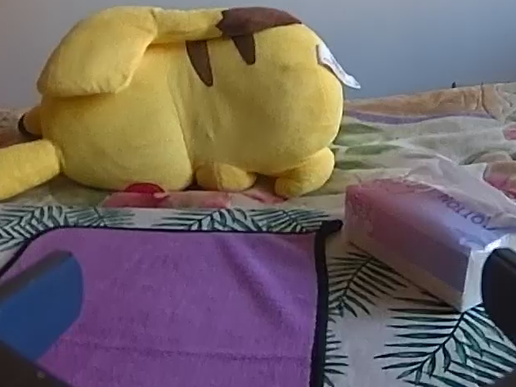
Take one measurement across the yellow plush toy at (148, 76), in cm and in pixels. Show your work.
True size ≈ 20.3 cm
Edge pixels: (147, 7), (150, 183)
Size in pixels = √((150 - 147)² + (183 - 7)²) = 176 px
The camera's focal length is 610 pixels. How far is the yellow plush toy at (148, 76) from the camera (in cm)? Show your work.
Depth = focal length · true size / size in pixels = 610 · 20.3 / 176 = 70.4 cm
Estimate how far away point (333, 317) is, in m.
0.411
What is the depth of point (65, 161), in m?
0.660
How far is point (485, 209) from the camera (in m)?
0.434
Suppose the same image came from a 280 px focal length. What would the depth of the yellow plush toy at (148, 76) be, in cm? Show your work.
Depth = focal length · true size / size in pixels = 280 · 20.3 / 176 = 32.3 cm
